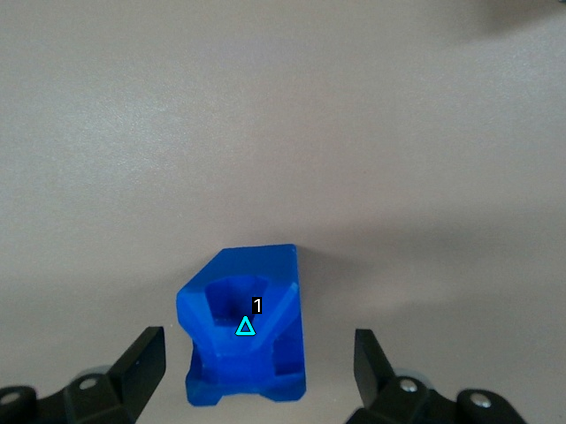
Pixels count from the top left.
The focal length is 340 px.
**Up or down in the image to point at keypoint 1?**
Up.

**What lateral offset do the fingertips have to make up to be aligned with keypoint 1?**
0.5 cm to the left.

